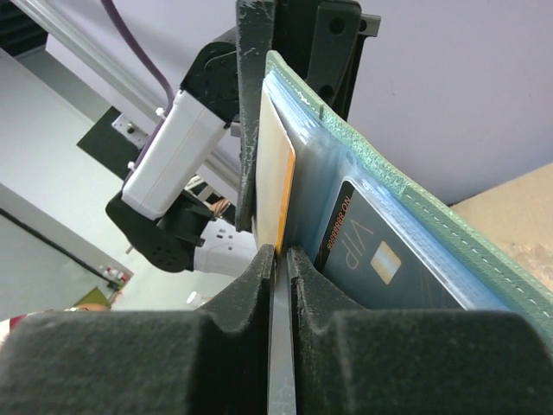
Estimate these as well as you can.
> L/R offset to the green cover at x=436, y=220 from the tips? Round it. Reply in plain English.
Seen from the wrist camera, the green cover at x=436, y=220 is offset from the fingertips by 4 centimeters right.
